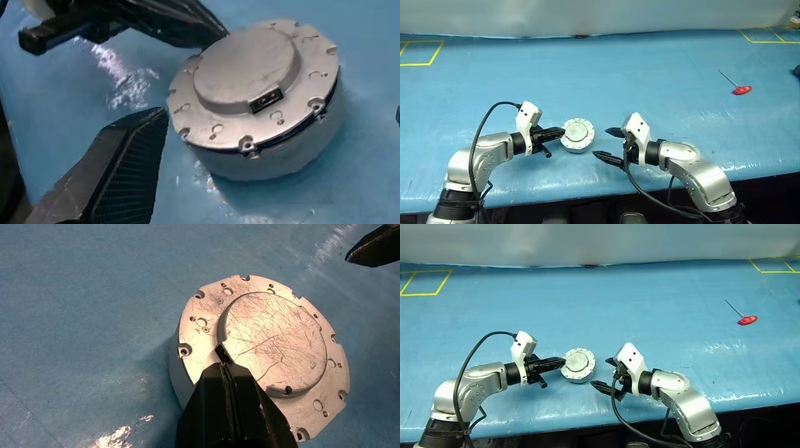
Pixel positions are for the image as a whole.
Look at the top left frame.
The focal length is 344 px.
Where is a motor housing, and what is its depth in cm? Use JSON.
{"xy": [262, 131], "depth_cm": 14.8}
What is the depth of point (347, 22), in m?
0.239
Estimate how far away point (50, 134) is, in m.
0.241
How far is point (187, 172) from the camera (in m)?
0.194
